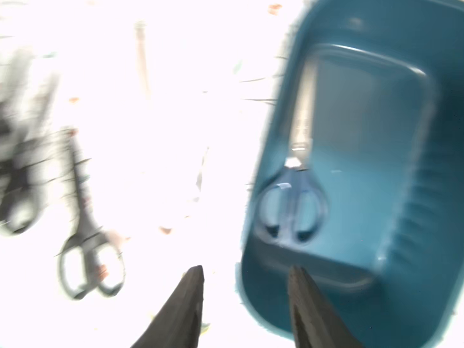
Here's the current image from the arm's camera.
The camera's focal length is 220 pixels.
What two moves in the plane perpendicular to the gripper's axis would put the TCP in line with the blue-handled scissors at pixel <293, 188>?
4.2 centimetres to the right, then 3.3 centimetres down
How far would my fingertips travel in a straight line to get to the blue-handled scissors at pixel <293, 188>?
12.4 centimetres
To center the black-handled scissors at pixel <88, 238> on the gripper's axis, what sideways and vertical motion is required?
17.6 centimetres to the left, then 9.3 centimetres down
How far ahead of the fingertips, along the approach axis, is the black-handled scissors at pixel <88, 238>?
10.9 centimetres
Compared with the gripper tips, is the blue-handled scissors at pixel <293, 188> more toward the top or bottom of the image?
top
